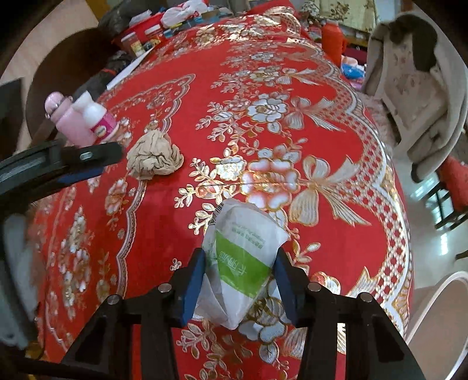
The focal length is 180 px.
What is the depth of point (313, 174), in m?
0.142
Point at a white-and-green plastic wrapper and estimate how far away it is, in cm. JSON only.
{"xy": [242, 239], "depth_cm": 10.6}
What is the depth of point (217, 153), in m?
0.175
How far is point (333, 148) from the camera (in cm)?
14.8
